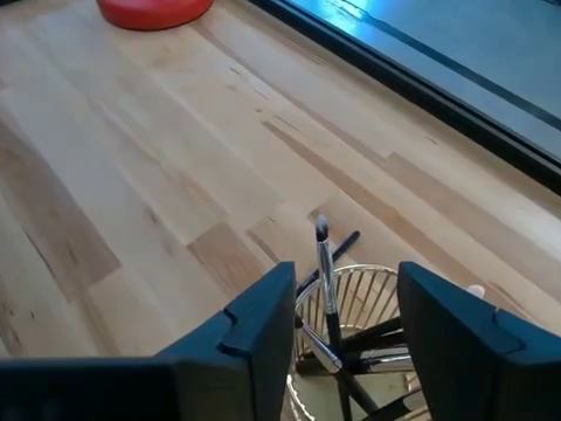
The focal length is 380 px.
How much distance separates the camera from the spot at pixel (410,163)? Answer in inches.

14 in

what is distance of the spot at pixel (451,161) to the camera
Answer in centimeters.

35 cm

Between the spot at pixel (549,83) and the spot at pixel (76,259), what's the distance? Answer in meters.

2.06 m

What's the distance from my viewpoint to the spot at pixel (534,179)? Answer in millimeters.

332 mm

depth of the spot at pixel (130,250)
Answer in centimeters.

31 cm

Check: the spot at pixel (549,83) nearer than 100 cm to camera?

nope

